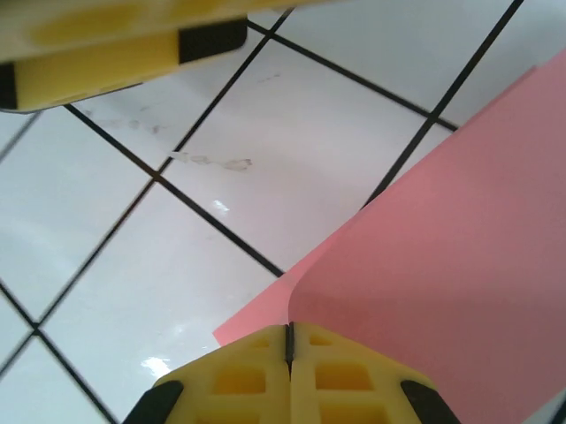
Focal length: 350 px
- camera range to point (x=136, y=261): 17.6cm
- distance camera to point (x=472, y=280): 13.5cm
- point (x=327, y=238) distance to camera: 15.8cm
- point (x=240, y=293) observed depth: 16.0cm
